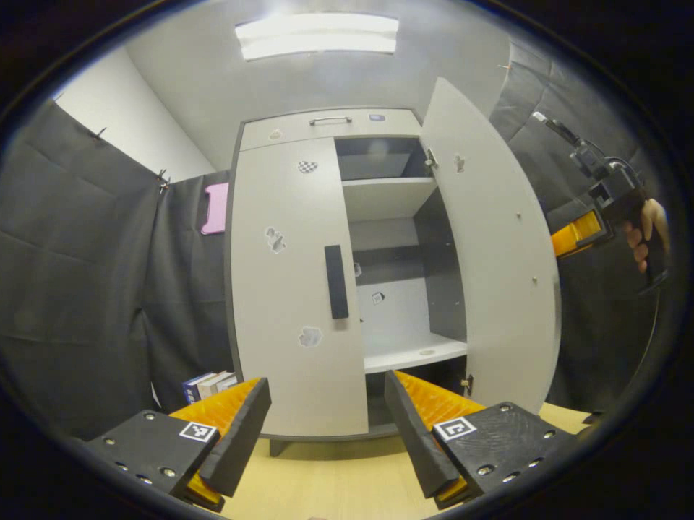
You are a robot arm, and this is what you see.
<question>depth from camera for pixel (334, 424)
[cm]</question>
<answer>~37.6 centimetres</answer>
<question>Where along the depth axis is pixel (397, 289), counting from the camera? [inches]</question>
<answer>~30.8 inches</answer>
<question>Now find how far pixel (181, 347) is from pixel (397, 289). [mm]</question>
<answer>~1009 millimetres</answer>
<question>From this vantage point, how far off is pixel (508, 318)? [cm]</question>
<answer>~31.6 centimetres</answer>
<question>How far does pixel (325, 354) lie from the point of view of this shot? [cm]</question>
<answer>~41.4 centimetres</answer>
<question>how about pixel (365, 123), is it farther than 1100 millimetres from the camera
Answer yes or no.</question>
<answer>no</answer>
